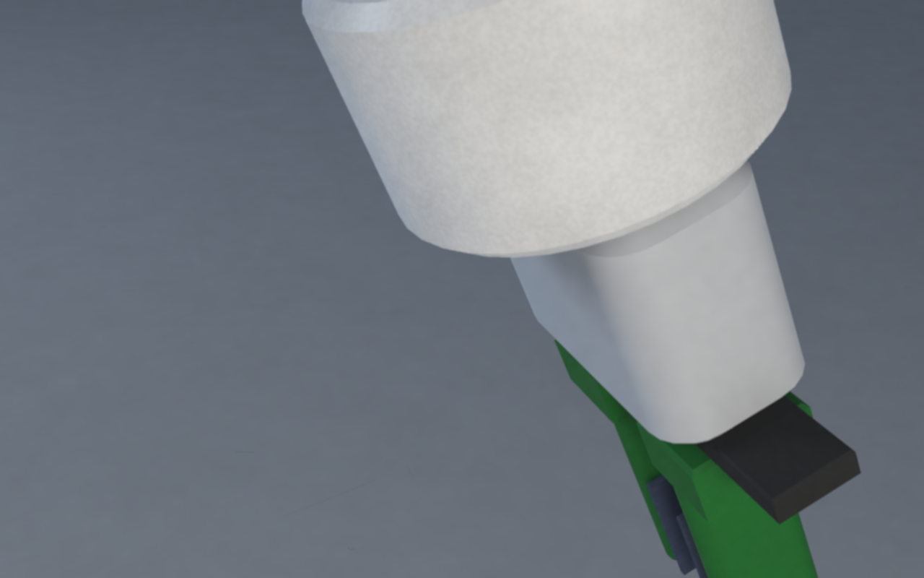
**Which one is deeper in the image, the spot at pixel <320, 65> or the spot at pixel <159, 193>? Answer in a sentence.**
The spot at pixel <320, 65> is deeper.

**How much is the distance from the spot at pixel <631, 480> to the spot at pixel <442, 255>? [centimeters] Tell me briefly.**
Just about 46.0 cm.

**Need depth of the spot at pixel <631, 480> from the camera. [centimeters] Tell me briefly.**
Depth: 79.8 cm.

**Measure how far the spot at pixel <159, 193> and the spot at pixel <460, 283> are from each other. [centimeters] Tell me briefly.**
About 46.2 cm, straight-line.

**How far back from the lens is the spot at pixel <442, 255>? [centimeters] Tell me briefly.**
Roughly 120.4 cm from the viewpoint.

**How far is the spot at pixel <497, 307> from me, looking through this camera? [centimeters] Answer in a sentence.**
It's roughly 107.7 cm from the lens.

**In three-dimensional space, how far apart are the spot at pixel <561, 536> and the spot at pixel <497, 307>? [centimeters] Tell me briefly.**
Somewhere around 37.2 cm.

